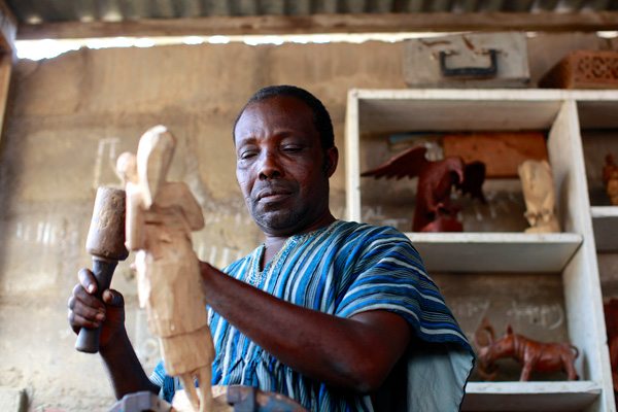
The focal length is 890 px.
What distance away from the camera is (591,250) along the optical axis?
252 centimetres

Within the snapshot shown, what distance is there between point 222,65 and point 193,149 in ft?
1.10

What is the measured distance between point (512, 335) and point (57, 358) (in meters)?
1.34

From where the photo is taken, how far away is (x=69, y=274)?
9.16 ft

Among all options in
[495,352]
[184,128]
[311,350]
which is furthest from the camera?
[184,128]

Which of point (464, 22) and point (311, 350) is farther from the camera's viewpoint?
point (464, 22)

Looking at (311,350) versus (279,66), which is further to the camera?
(279,66)

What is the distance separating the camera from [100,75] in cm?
307

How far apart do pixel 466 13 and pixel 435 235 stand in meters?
1.01

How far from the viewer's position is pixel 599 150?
2988 millimetres

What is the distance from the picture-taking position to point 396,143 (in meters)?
2.96

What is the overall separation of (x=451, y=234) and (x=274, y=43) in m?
1.03

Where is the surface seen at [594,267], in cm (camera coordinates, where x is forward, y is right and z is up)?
(250, 80, -17)

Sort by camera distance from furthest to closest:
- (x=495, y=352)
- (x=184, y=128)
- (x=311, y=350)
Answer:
1. (x=184, y=128)
2. (x=495, y=352)
3. (x=311, y=350)

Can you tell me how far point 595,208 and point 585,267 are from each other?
18cm

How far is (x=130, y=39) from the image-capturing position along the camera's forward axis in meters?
3.16

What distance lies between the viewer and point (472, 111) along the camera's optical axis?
282cm

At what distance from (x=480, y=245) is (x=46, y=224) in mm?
1372

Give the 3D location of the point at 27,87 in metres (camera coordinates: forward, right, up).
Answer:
(3.07, -0.97, 0.41)

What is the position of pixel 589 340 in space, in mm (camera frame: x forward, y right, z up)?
(2477, 779, -373)

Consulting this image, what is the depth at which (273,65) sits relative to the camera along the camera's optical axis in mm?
3064

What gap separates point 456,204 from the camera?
113 inches
